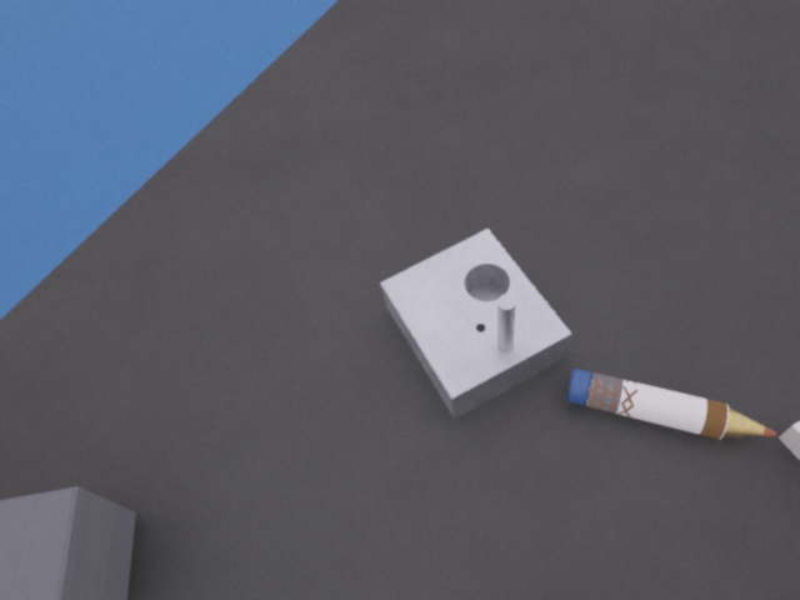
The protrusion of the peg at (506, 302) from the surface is 42 millimetres.
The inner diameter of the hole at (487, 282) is 24 millimetres.
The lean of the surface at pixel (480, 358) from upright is 90°.
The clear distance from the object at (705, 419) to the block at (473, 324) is 11 millimetres.
